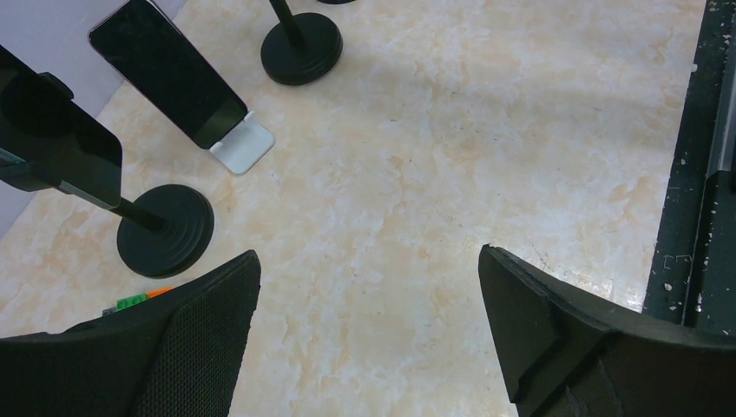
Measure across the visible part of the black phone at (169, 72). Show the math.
True span ≈ 6.9 cm
Edge pixels: (146, 96), (194, 48)
Apparent span = sqrt((194 - 146)^2 + (96 - 48)^2) = 68 px
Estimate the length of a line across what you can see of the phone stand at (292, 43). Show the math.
True span ≈ 10.9 cm
Edge pixels: (264, 39), (341, 51)
Apparent span = sqrt((341 - 264)^2 + (51 - 39)^2) = 78 px
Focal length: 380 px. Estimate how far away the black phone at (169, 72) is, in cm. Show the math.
Depth = focal length * true span / apparent span = 380 * 6.9 / 68 = 38.6 cm
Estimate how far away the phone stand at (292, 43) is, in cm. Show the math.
Depth = focal length * true span / apparent span = 380 * 10.9 / 78 = 53.1 cm
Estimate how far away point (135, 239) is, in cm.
42.3
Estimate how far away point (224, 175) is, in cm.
46.0
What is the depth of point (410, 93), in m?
0.471
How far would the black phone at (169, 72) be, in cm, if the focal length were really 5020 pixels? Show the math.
Depth = focal length * true span / apparent span = 5020 * 6.9 / 68 = 509.4 cm
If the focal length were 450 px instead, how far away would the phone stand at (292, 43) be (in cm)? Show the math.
Depth = focal length * true span / apparent span = 450 * 10.9 / 78 = 62.9 cm
